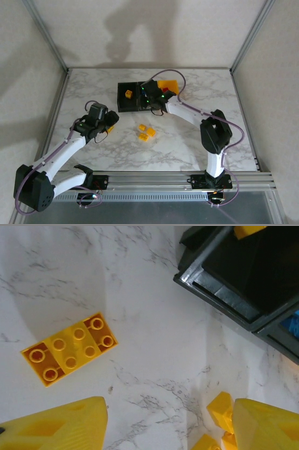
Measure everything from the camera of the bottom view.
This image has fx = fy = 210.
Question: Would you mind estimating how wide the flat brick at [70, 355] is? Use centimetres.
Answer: about 3.1 cm

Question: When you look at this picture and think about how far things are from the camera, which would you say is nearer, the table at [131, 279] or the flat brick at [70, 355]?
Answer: the flat brick

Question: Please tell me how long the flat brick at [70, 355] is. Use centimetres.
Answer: about 6.2 cm

